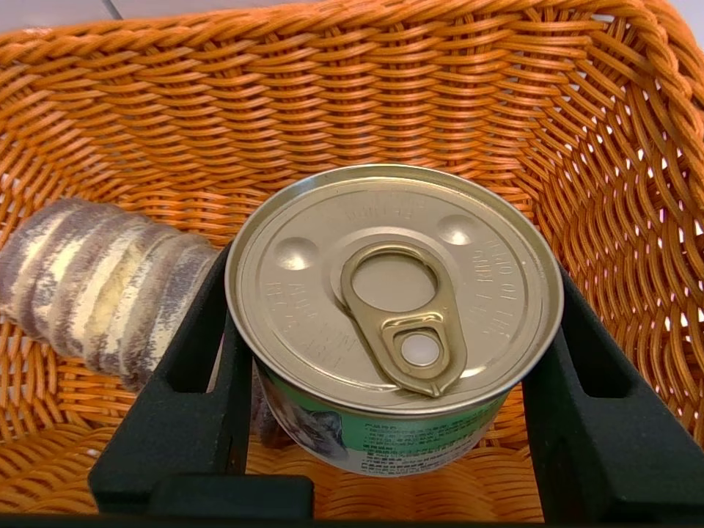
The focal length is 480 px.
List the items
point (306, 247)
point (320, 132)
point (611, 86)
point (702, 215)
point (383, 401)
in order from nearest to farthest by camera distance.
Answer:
point (383, 401) < point (306, 247) < point (702, 215) < point (611, 86) < point (320, 132)

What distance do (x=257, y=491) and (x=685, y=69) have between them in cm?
18.2

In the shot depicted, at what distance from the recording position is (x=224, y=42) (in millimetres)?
182

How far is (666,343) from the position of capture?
0.156m

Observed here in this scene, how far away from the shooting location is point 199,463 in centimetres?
7.3

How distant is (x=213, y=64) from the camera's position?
19.0 cm

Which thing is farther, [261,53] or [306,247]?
[261,53]

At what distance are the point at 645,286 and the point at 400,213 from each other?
10.7cm

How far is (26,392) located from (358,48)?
0.670 feet

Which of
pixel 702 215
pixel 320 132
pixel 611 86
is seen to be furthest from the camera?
pixel 320 132

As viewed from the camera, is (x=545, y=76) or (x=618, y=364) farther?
(x=545, y=76)

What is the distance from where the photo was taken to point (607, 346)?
9.7 centimetres

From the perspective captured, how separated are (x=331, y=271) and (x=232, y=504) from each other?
5.2 centimetres

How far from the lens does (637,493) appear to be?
2.81 inches

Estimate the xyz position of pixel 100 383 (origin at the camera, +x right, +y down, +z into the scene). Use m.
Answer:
(-0.120, 0.057, 0.221)

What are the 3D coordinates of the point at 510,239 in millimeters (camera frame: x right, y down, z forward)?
(36, -6, 111)

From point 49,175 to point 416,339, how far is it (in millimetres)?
215

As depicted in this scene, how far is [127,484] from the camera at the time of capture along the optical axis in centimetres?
7.0

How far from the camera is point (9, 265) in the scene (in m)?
0.185

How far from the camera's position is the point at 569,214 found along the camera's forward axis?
22.1cm

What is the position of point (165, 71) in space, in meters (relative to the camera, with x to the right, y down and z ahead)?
(-0.076, -0.079, 0.193)

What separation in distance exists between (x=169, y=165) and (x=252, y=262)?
16.2cm

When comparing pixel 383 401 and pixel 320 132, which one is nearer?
pixel 383 401
